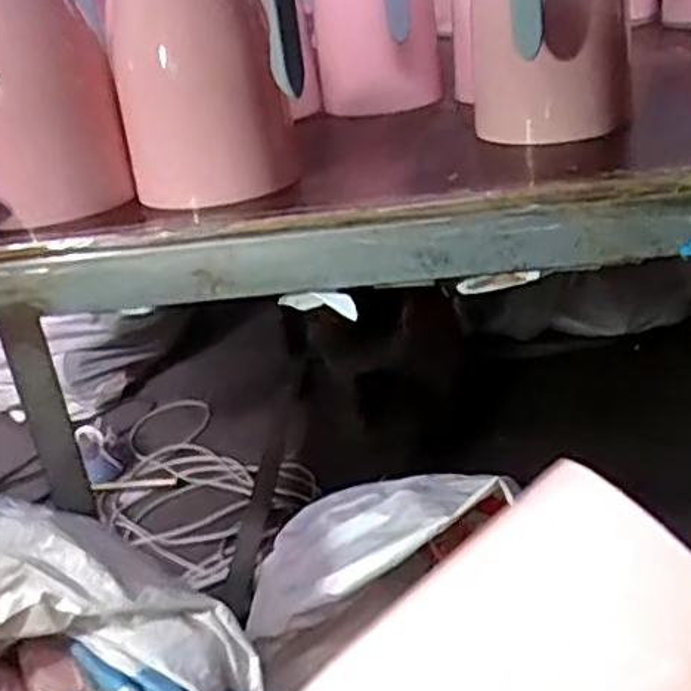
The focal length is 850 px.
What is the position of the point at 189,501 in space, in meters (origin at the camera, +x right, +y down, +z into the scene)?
(-0.278, 0.277, 1.539)

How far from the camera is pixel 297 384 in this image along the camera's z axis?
185.5cm

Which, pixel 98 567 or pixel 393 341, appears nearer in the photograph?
pixel 98 567

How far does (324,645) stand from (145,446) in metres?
0.842

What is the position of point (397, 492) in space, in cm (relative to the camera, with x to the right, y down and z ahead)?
(6.0, 16.7, 98.1)

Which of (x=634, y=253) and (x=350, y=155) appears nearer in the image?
(x=634, y=253)

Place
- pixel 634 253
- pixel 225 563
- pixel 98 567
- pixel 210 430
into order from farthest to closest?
pixel 210 430
pixel 225 563
pixel 98 567
pixel 634 253

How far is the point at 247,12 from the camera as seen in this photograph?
2.185 ft

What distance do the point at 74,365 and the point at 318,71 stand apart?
105.3 centimetres

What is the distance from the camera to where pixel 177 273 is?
642mm

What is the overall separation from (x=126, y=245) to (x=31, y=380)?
0.477 feet

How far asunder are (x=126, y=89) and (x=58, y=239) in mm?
137

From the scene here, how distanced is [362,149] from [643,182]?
37.0 centimetres

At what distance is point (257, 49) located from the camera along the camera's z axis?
2.213 ft

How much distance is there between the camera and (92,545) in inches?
26.92

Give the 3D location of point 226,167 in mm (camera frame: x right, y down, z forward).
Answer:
(-98, -148, 700)

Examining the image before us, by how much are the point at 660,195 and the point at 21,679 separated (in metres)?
0.635

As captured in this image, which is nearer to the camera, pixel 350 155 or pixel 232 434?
pixel 350 155

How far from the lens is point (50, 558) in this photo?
655 millimetres

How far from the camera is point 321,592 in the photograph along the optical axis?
88.9cm

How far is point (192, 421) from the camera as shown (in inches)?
70.13

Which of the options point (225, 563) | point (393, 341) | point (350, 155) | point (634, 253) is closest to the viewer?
point (634, 253)

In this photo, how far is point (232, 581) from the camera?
4.335ft
